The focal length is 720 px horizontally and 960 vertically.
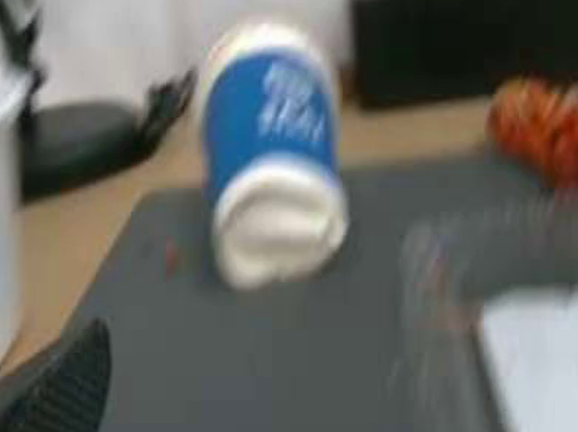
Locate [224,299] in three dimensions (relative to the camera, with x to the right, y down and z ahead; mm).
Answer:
(-32, 32, 364)

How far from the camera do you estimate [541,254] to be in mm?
327

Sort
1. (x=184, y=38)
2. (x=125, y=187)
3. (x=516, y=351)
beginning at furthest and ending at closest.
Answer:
(x=184, y=38) > (x=125, y=187) > (x=516, y=351)

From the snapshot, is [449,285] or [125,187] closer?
[449,285]

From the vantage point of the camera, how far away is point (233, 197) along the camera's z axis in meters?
0.354

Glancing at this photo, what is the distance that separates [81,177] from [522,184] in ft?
1.057

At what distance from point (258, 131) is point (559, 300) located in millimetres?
164

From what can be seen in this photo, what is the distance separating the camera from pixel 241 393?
29.4cm

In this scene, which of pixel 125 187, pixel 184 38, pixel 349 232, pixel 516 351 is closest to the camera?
pixel 516 351

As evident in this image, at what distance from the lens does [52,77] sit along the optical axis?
0.743 metres

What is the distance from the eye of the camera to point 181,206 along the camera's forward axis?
0.484 meters

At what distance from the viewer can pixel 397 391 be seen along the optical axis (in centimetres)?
27.6

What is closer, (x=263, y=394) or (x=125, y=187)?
(x=263, y=394)

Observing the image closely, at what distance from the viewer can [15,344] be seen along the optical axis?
1.185 ft

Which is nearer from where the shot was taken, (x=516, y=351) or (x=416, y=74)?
(x=516, y=351)

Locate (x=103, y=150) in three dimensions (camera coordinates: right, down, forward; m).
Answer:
(-0.141, -0.037, 0.564)

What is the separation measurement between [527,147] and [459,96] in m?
0.162

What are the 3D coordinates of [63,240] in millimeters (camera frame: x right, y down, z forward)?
(-143, 12, 472)

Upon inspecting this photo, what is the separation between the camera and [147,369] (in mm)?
320

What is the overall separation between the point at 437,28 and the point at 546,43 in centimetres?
9.5

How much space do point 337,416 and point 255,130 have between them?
0.146 m

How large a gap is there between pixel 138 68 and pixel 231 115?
0.367 m

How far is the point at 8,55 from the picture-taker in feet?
1.909
